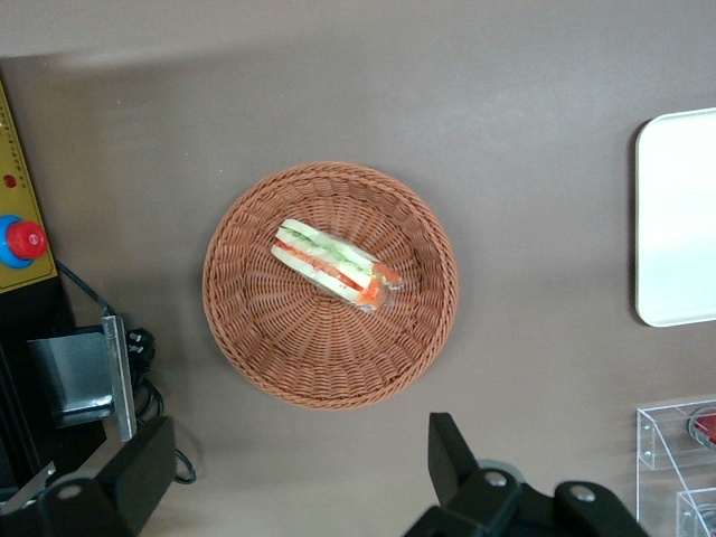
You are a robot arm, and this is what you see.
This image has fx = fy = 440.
Operator: Teleop here, how wide is the basket so I can set the jaws? In millimetres, please. No need to be exact.
Robot: ~292 millimetres.
Operator: Depth-wise, the tray or the sandwich: which comes first?
Robot: The sandwich.
